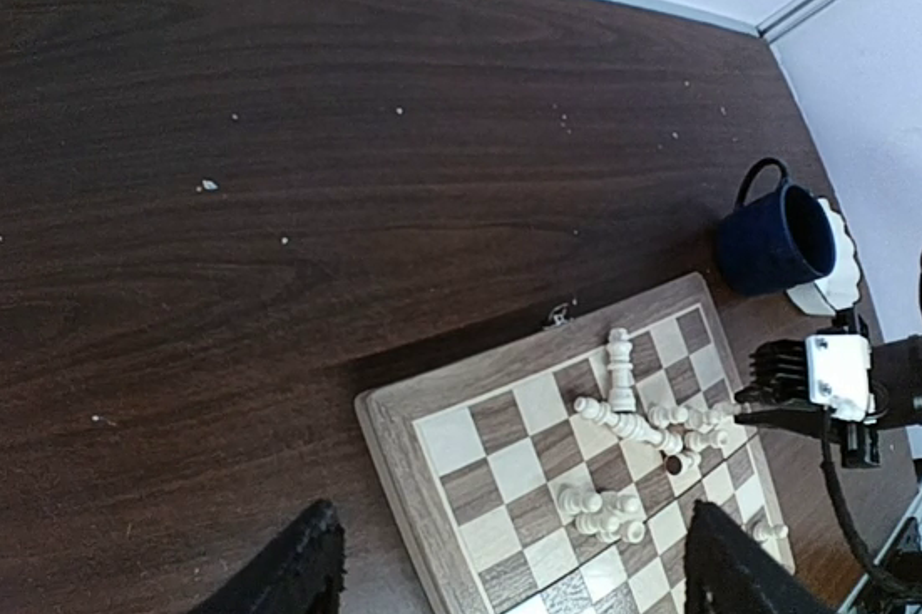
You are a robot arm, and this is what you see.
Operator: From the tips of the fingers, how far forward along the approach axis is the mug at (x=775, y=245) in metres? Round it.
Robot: 0.33
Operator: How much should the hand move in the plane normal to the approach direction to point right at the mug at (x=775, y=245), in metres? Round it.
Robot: 0.22 to the right; 0.09 down
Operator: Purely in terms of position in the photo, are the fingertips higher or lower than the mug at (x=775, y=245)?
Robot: lower
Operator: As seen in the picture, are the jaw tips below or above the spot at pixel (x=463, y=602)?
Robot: above
